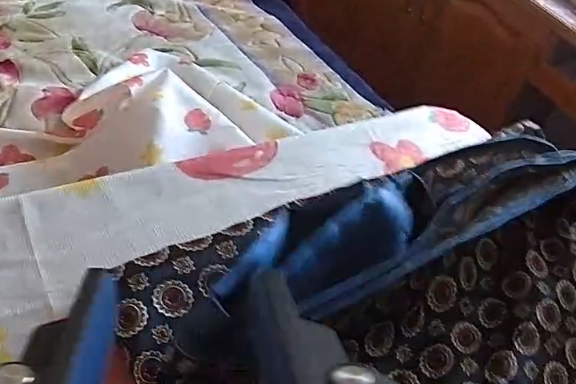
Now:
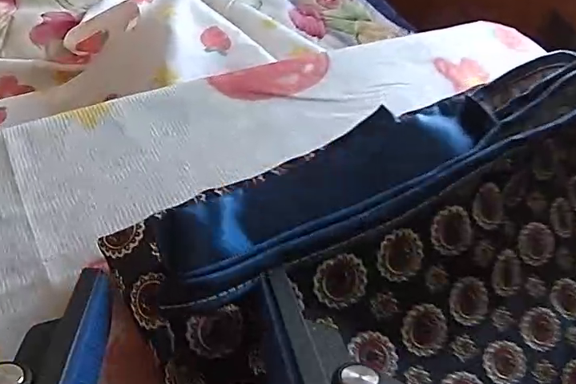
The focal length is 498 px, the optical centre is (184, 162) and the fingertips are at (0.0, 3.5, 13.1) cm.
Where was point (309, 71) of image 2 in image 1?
[259, 157]
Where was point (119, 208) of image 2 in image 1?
[104, 257]
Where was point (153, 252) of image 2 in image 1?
[126, 287]
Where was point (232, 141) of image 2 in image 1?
[192, 211]
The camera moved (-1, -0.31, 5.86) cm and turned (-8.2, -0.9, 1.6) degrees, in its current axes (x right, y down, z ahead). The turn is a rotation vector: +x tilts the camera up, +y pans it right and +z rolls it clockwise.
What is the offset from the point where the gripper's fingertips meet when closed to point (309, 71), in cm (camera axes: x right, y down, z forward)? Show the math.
In image 1: (259, 157)
Lens distortion: too large to triangulate
Estimated depth ≈ 22.1 cm
Right of the camera ≈ 5.8 cm
Down from the camera ≈ -4.2 cm
Offset = (right, down, depth) - fingertips = (5.8, -4.2, 22.1) - (0.0, 3.5, 13.1) = (5.8, -7.7, 9.0) cm
If I closed now, would that point be between the fingertips? no
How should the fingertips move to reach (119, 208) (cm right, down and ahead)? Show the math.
In image 1: (104, 257)
Lens distortion: too large to triangulate
Estimated depth ≈ 16.0 cm
Right of the camera = (x - centre x) · depth / focal length = (119 - 184) · 16.0 / 498 = -2.1 cm
Down from the camera = (y - centre y) · depth / focal length = (208 - 162) · 16.0 / 498 = 1.5 cm
Offset = (right, down, depth) - fingertips = (-2.1, 1.5, 16.0) - (0.0, 3.5, 13.1) = (-2.1, -2.0, 2.9) cm
If I closed now, would that point be between the fingertips? no
